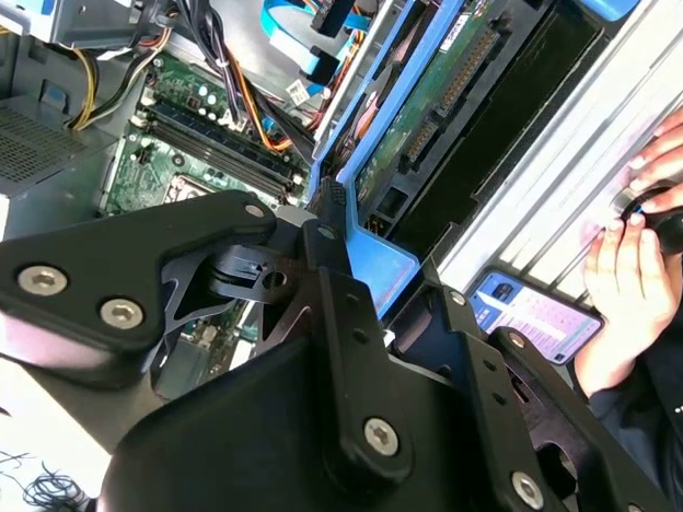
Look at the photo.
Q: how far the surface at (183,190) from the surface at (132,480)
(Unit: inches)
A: 15.4 in
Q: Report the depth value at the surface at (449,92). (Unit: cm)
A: 12.5 cm
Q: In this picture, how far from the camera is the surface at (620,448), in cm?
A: 9.3 cm
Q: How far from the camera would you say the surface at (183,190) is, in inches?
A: 16.2 in
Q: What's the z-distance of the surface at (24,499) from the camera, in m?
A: 1.827 m
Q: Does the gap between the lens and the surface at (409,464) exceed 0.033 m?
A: yes
